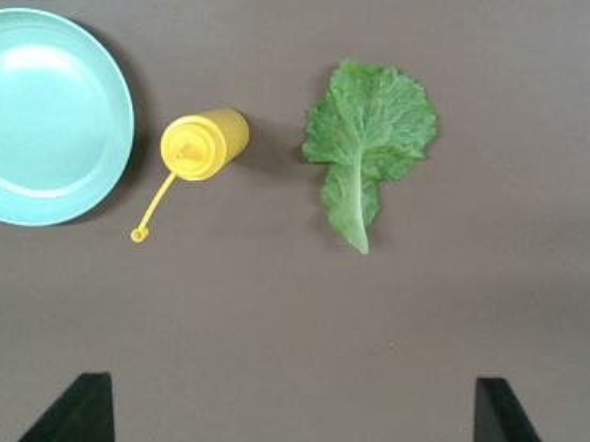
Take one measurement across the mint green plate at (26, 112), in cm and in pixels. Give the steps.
Physical span ≈ 19.7 cm
Edge pixels: (25, 8), (25, 224)
Span in pixels = 224 - 8 = 216 px
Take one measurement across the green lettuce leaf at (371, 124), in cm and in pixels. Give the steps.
Physical span ≈ 14.0 cm
Edge pixels: (325, 205), (401, 74)
Span in pixels = sqrt((401 - 325)^2 + (205 - 74)^2) = 151 px
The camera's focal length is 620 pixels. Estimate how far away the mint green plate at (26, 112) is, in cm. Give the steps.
Depth = focal length * physical span / span in pixels = 620 * 19.7 / 216 = 56.5 cm
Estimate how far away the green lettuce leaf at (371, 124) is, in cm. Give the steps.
Depth = focal length * physical span / span in pixels = 620 * 14.0 / 151 = 57.5 cm
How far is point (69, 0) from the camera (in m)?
0.566
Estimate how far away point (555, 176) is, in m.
0.591
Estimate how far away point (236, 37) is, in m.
0.571
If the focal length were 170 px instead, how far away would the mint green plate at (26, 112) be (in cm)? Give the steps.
Depth = focal length * physical span / span in pixels = 170 * 19.7 / 216 = 15.5 cm
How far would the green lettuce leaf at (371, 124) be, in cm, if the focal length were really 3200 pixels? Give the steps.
Depth = focal length * physical span / span in pixels = 3200 * 14.0 / 151 = 296.7 cm
